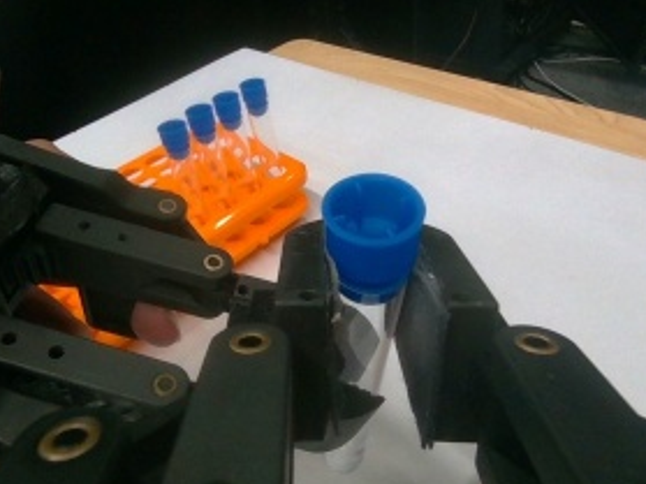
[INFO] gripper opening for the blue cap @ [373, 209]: 0.012 m
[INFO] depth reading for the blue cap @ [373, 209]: 0.071 m
